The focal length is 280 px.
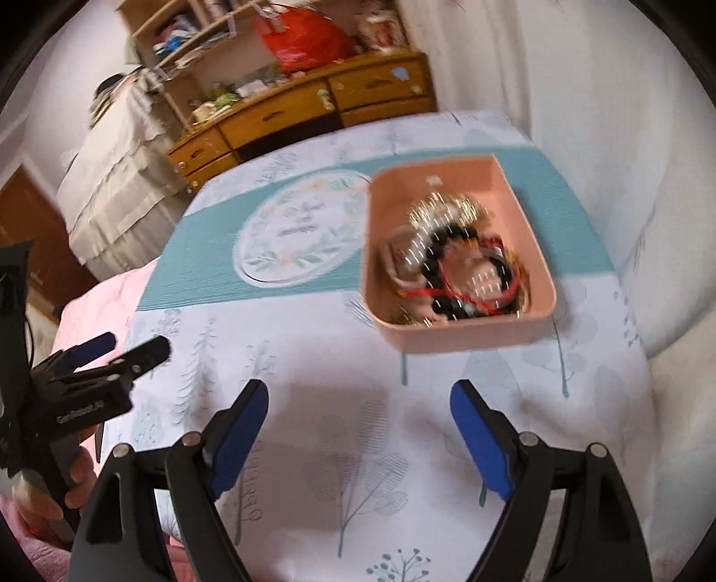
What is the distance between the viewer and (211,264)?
336 millimetres

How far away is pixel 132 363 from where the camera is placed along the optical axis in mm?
124

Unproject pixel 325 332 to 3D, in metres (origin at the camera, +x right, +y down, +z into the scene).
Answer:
(-0.029, 0.020, 0.228)

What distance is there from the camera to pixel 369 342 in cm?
21.1

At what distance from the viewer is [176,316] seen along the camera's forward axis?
30.7 centimetres

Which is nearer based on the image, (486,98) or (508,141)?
(508,141)

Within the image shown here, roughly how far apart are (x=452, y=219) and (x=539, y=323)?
120 millimetres

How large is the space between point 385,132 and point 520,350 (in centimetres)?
40.0

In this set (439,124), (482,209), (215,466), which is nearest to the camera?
(215,466)

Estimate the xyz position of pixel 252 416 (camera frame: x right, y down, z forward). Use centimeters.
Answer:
(-4.2, 4.2, 9.6)

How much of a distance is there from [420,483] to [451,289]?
0.434 feet

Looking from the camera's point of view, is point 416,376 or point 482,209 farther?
point 482,209

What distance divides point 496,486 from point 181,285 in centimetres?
41.7

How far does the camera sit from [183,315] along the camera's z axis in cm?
30.2

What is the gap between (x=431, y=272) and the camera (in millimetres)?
194

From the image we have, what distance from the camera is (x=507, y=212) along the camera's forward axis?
21.2cm

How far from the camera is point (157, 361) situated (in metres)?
0.146
